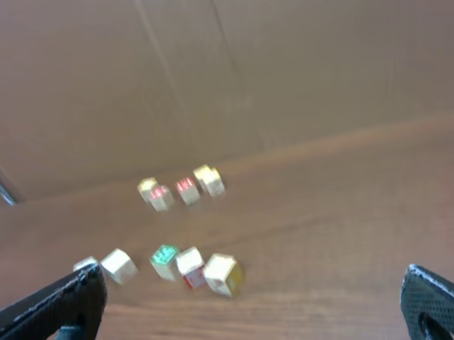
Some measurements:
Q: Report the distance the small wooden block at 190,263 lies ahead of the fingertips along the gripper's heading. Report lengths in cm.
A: 22.2 cm
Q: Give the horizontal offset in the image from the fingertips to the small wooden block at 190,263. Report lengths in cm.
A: Left by 7.7 cm
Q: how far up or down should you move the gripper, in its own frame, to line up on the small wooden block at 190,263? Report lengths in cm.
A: Down by 19.1 cm
